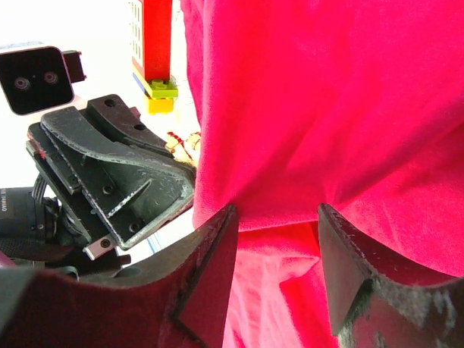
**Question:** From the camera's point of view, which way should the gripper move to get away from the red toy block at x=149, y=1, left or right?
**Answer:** right

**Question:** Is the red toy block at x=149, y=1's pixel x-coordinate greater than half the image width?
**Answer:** no

